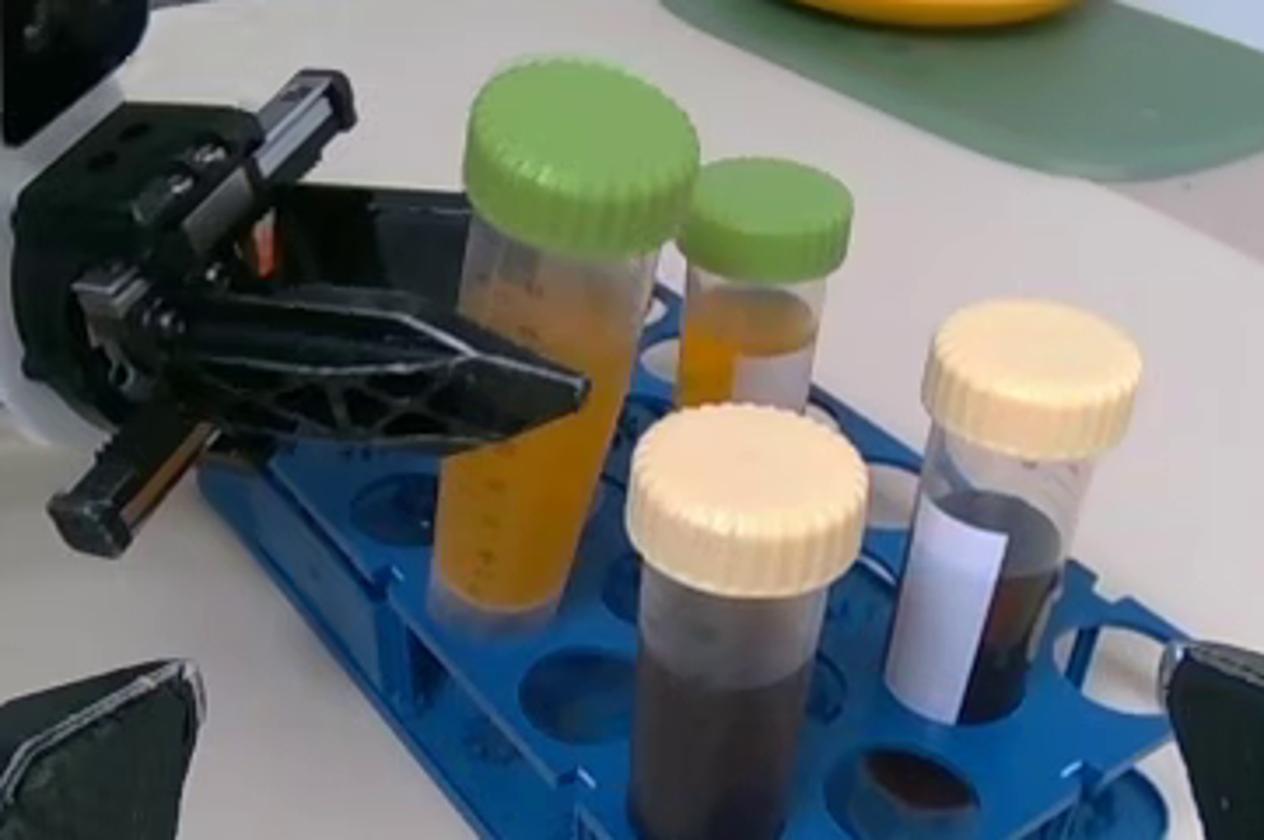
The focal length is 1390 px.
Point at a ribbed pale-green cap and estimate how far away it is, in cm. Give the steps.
Pixel: (579, 152)
Endpoints: (470, 133), (692, 182)
Apparent size = √((692 − 470)² + (182 − 133)²) = 227 px
Real size ≈ 3.6 cm
Distance = focal length × real size / apparent size = 1390 × 3.6 / 227 = 22.0 cm
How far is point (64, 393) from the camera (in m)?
0.260
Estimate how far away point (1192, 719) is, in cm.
9.6
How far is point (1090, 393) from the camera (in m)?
0.219
